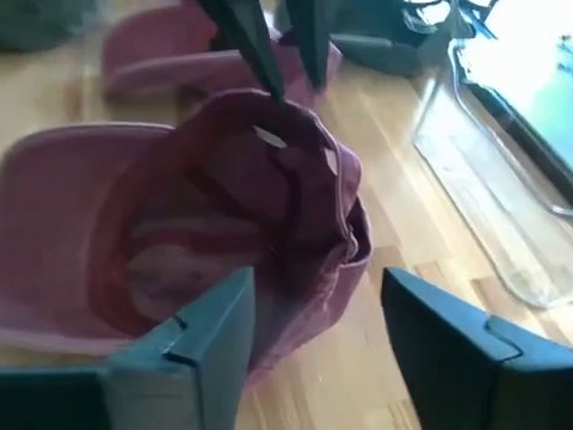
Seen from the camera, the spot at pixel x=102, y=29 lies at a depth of 46.7 centimeters.
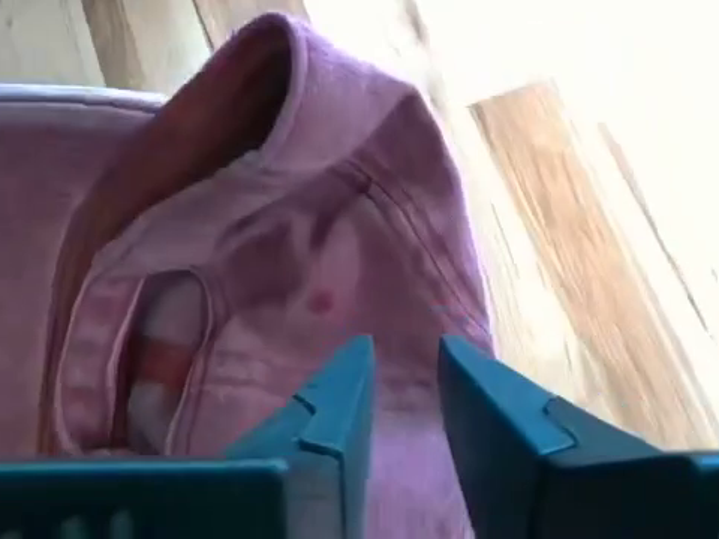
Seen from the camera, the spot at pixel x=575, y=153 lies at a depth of 18.7 centimeters.
